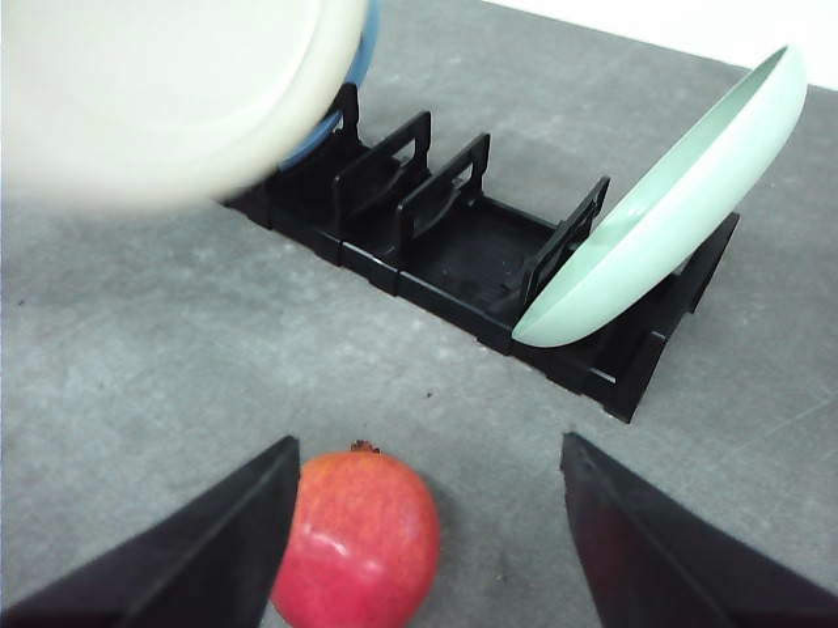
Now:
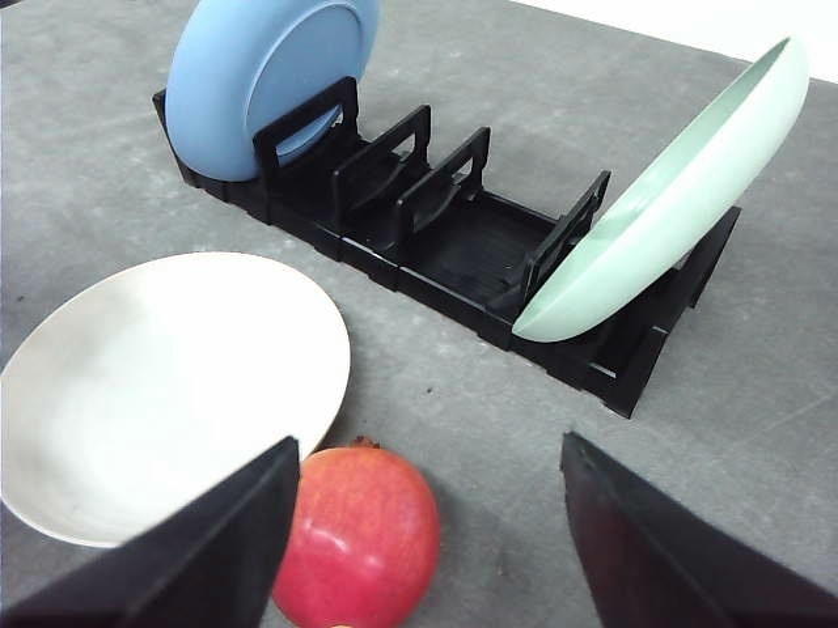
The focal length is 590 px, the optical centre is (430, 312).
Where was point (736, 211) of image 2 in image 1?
[735, 217]
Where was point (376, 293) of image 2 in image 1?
[376, 298]
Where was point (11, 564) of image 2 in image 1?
[10, 568]
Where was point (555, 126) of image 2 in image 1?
[555, 132]
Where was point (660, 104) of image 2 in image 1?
[659, 110]
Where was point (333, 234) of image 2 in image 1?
[333, 239]
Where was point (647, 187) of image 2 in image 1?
[646, 193]
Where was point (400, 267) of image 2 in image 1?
[399, 272]
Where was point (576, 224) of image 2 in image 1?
[576, 229]
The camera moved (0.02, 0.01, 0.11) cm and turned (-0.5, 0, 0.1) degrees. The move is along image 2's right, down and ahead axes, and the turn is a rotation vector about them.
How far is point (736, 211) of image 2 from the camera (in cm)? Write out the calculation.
Match in image 1: (735, 217)
Lens distortion: small
With the camera's turn undone = (735, 217) rotated by (0.5, 0, -0.1) degrees = (735, 211)
Disparity in x = 735 - 736 = -1 px, too small to triangulate
Depth by eye: about 35.2 cm
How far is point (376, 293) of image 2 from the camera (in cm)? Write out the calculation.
Match in image 1: (376, 298)
Lens distortion: small
With the camera's turn undone = (376, 298) rotated by (0.5, 0, -0.1) degrees = (376, 293)
Disparity in x = 376 - 376 = 0 px, too small to triangulate
Depth by eye: about 41.9 cm
